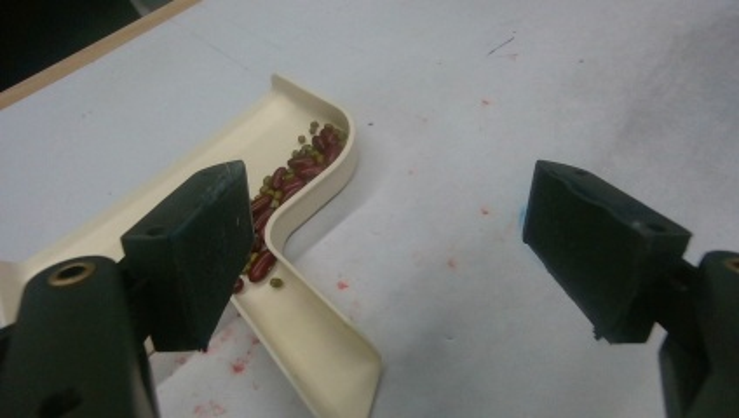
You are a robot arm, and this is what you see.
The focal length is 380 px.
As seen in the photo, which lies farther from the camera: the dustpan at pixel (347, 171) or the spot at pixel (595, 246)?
the dustpan at pixel (347, 171)

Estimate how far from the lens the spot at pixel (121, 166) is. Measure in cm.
around 24 centimetres

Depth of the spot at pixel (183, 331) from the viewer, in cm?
around 7 centimetres

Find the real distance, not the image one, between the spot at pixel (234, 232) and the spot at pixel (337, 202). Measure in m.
around 0.09 metres

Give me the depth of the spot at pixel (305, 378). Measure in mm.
around 139 millimetres

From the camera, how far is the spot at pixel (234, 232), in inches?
around 4 inches

